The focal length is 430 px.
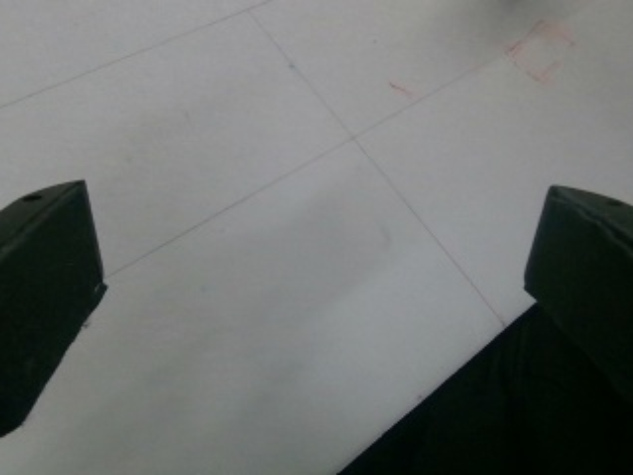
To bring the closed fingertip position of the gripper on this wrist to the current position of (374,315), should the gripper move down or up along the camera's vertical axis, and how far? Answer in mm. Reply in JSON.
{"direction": "down", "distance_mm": 36}

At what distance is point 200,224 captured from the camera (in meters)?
0.176

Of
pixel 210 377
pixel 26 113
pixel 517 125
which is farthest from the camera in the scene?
pixel 517 125

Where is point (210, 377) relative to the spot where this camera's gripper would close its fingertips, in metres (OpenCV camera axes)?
(-0.036, 0.056, 0.048)

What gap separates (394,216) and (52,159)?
15.0 cm

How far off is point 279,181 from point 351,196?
0.033 meters

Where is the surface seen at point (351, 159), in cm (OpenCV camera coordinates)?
(1.6, -3.7, 20.3)

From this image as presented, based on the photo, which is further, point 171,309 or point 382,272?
point 382,272

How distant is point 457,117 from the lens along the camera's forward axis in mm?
225

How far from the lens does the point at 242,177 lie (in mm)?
188

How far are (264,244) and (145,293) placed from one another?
0.051 meters

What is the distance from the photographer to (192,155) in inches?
7.35

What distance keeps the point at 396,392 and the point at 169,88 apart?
0.167 metres

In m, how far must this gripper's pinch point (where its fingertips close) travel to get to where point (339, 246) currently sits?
0.079

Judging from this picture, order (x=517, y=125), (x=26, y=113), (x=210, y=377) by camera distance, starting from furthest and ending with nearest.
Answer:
(x=517, y=125) > (x=26, y=113) > (x=210, y=377)

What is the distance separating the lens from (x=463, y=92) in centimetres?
23.2

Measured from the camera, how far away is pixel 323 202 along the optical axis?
192mm

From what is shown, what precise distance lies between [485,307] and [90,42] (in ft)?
0.719

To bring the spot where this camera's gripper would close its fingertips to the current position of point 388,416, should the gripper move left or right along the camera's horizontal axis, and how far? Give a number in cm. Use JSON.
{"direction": "right", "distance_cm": 3.0}

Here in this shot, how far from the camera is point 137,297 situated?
0.525 ft

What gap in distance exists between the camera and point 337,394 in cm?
16.3

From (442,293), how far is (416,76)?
0.117 m

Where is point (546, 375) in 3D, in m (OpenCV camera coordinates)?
(0.095, 0.057, 0.183)

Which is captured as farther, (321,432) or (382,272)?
(382,272)

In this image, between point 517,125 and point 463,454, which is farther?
point 517,125

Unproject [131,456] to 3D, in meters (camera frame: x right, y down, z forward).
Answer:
(-0.063, 0.074, 0.141)

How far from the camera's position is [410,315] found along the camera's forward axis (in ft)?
0.593
